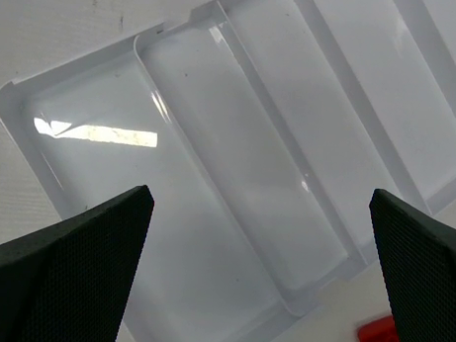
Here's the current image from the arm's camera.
Estimate the left/right move needed to align the gripper with the red lego.
Answer:
right: 10.1 cm
How far back from the lens is the red lego?
Answer:
35.2 cm
